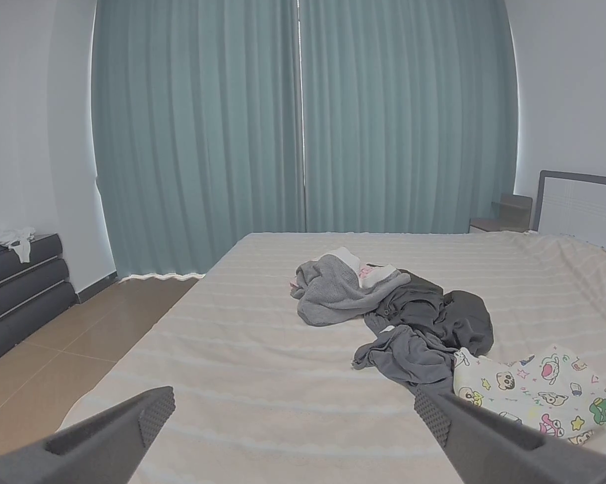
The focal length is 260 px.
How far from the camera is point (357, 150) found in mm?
1697

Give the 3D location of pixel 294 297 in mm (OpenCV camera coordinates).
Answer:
(-23, 159, 725)

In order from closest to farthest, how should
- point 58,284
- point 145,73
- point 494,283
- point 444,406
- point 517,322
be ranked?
point 444,406 < point 517,322 < point 494,283 < point 58,284 < point 145,73

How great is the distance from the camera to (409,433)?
0.290 metres

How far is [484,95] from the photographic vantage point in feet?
5.136

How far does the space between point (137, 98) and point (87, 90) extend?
1.555 feet

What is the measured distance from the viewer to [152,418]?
0.234ft

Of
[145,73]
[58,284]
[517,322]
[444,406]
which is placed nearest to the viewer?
[444,406]

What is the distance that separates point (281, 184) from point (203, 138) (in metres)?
0.645

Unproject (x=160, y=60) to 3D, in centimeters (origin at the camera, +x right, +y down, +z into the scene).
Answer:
(-101.6, -135.1, 151.7)

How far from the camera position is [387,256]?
42.26 inches

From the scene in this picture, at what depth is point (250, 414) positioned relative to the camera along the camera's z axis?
1.089ft

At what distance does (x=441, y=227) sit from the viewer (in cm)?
182.7

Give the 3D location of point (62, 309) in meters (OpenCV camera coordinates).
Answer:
(-1.691, 0.440, 1.338)

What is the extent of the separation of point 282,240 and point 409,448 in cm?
117.6

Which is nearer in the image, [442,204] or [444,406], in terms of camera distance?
[444,406]

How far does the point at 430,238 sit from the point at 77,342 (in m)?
2.086

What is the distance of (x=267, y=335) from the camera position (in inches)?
21.54

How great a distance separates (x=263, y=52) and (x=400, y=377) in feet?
6.397

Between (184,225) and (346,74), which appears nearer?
(346,74)

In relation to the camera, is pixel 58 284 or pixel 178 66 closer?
pixel 58 284

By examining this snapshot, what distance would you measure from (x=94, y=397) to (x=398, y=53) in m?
2.238

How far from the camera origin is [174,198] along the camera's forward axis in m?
1.795
